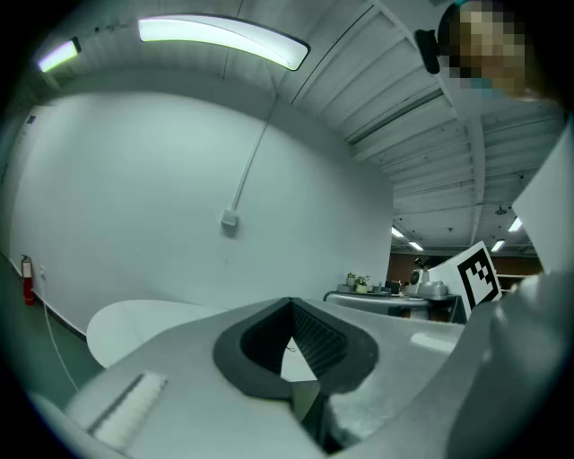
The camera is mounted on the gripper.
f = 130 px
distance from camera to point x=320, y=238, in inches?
about 43.8 in
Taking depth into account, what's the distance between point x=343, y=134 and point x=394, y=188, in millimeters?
about 1353 mm
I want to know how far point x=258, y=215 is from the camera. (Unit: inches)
about 35.2 in
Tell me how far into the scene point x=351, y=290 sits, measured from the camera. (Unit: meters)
about 1.117 m
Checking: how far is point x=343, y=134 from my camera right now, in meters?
about 1.236 m
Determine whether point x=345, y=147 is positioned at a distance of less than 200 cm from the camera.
yes
